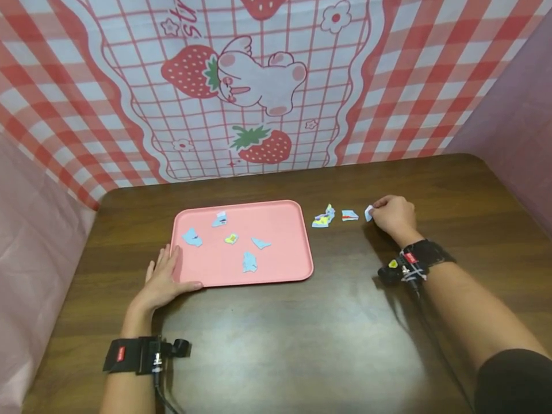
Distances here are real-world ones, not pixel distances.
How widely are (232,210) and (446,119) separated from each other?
21.11 inches

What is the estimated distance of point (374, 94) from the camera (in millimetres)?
588

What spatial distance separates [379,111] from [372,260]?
13.87 inches

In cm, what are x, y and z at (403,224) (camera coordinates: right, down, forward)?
(23.5, 3.7, 55.5)

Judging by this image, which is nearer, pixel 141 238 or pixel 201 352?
pixel 201 352

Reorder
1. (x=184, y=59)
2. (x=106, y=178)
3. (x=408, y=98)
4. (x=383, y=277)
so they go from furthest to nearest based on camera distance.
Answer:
(x=106, y=178), (x=408, y=98), (x=383, y=277), (x=184, y=59)

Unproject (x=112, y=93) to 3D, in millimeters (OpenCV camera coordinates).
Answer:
(-302, -232, 482)

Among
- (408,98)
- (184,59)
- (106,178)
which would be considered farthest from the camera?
(106,178)

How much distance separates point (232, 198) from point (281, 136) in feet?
0.70

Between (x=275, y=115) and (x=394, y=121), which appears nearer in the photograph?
(x=275, y=115)

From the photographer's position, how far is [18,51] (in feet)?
1.31

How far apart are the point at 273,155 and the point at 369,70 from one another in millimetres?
273

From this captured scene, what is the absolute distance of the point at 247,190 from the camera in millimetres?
741

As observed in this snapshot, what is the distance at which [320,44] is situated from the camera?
0.46 m

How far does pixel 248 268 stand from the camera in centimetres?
58.5

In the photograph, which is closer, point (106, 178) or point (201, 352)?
point (201, 352)

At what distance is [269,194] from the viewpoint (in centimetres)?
71.7

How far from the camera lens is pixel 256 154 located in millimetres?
682

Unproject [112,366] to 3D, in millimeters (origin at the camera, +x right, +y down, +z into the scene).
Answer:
(-248, 269, 398)

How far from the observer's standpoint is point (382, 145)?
0.72 metres

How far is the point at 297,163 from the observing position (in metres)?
0.74

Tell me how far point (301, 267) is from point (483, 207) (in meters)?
0.42

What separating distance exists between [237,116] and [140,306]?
43.8 cm
